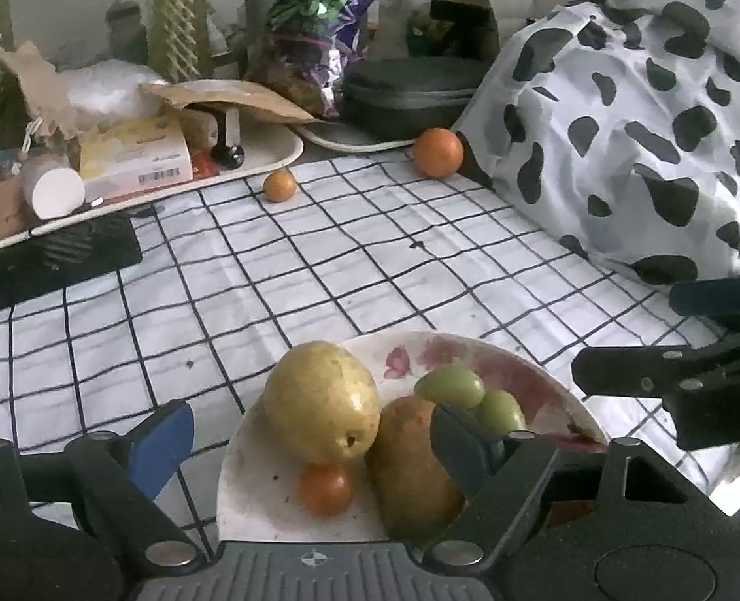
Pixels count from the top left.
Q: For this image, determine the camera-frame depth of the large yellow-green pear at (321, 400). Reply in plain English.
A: It's about 0.197 m away.
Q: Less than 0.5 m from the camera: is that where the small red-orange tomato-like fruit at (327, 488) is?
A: Yes.
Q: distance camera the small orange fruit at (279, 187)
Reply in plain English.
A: Around 0.425 m.
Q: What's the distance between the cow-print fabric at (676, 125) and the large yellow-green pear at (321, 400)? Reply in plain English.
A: approx 0.552 m
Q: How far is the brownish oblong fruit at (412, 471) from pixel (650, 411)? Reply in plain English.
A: That's roughly 0.196 m.
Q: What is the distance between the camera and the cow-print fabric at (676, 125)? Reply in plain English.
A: Close to 0.481 m.
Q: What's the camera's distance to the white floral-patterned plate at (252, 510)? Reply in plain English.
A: 0.207 m.
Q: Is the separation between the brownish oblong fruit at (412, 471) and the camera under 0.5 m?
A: Yes.
